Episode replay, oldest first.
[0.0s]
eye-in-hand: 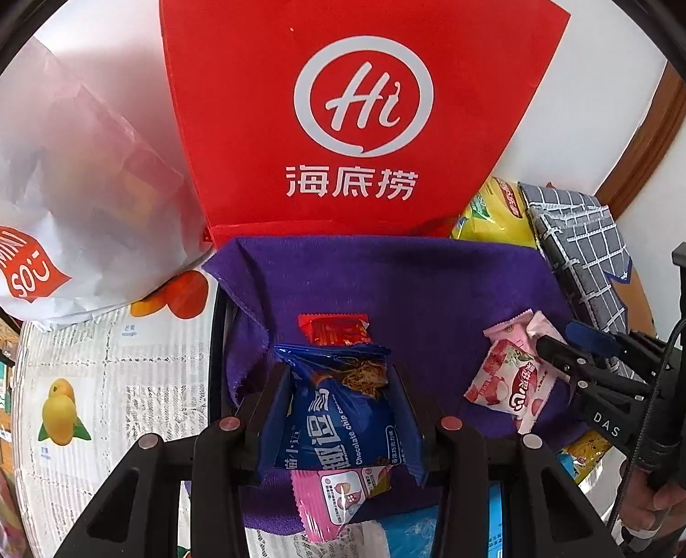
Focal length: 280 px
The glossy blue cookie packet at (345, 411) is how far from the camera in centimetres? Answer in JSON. {"answer_cm": 10.2}
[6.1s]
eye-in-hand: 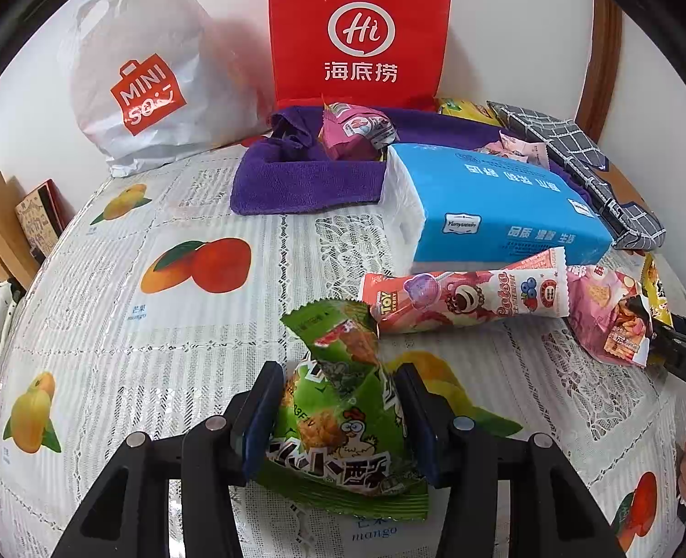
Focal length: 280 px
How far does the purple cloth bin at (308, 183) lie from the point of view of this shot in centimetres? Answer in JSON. {"answer_cm": 19.1}
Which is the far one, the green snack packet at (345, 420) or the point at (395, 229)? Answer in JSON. {"answer": "point at (395, 229)"}
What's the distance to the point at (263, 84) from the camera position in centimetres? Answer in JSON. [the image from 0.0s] {"answer_cm": 12.2}
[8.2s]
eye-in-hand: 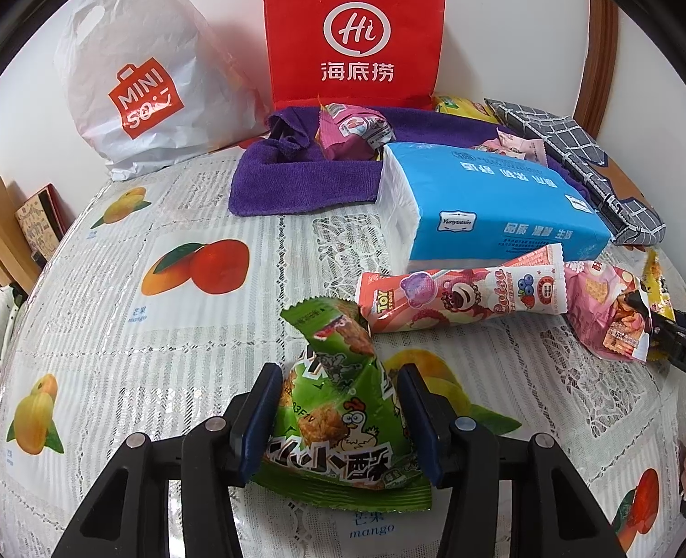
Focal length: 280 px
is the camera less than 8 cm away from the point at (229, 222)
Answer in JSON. {"answer": false}
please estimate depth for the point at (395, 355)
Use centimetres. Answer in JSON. {"answer_cm": 13.0}
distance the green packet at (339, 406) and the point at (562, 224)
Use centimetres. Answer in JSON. {"answer_cm": 15.2}
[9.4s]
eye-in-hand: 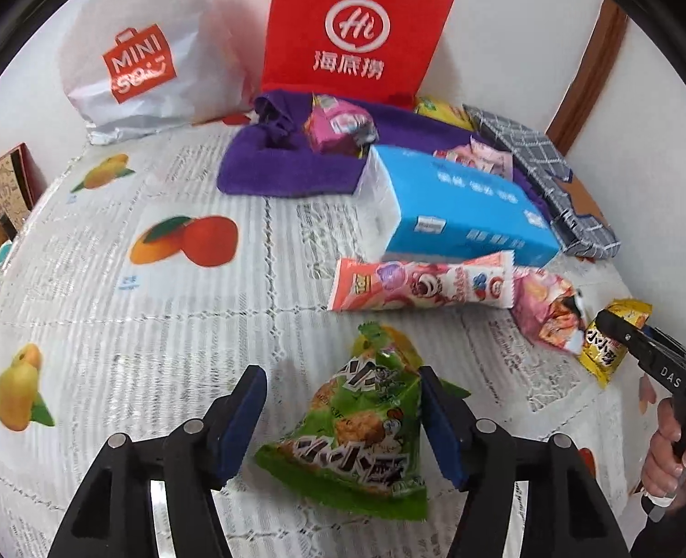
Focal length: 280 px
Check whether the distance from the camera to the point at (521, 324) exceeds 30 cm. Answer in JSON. {"answer": false}
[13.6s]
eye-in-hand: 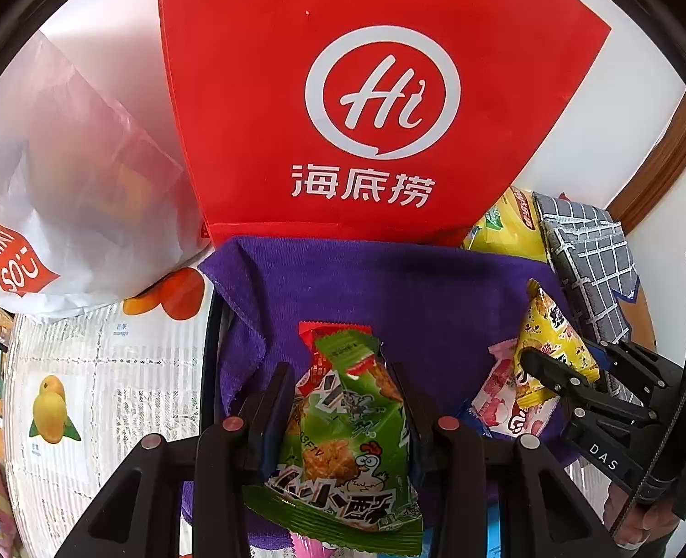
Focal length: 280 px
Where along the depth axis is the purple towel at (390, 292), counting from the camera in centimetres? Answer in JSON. {"answer_cm": 23.3}
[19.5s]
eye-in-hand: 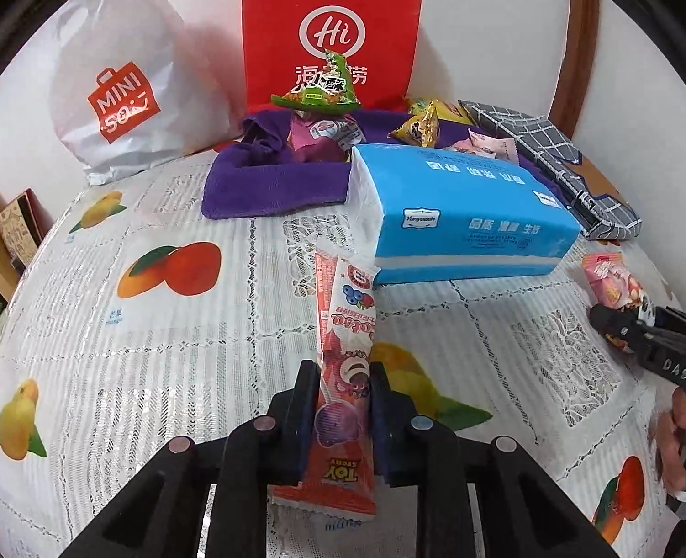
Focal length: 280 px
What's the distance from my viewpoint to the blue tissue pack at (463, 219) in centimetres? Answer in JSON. {"answer_cm": 13.1}
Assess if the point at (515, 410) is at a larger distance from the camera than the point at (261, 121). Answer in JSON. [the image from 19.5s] {"answer": false}
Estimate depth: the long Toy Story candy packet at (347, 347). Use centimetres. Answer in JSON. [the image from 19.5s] {"answer_cm": 10.9}
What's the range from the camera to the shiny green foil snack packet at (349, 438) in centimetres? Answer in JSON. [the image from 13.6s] {"answer_cm": 7.6}
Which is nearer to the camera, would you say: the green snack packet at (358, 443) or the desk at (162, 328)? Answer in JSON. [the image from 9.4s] {"answer": "green snack packet"}
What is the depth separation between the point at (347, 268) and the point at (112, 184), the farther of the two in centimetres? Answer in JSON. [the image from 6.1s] {"answer_cm": 11.1}
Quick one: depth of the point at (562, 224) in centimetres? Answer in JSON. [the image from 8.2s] {"answer_cm": 12.3}
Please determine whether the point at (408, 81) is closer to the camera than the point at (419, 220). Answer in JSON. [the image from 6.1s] {"answer": false}
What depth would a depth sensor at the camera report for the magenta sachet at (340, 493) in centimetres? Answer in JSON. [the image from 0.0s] {"answer_cm": 10.6}
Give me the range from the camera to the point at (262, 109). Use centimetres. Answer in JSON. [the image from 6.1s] {"answer_cm": 33.7}
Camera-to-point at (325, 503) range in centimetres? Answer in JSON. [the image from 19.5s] {"answer_cm": 7.4}
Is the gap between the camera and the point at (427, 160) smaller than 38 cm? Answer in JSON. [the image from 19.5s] {"answer": true}
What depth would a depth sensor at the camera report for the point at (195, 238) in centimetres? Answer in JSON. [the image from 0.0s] {"answer_cm": 22.9}
